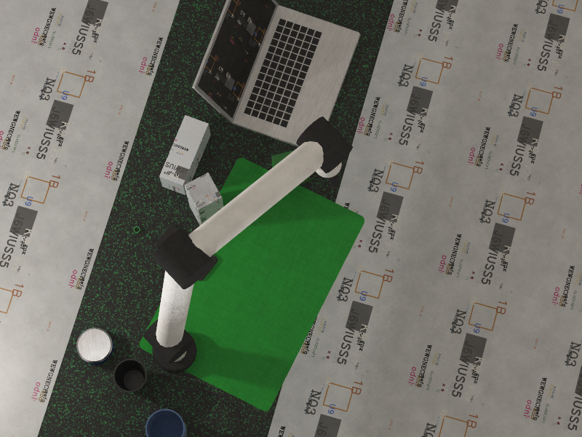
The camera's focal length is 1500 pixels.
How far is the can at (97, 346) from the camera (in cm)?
348.6
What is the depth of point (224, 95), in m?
3.638
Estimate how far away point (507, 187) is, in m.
4.371
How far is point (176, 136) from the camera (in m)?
3.599
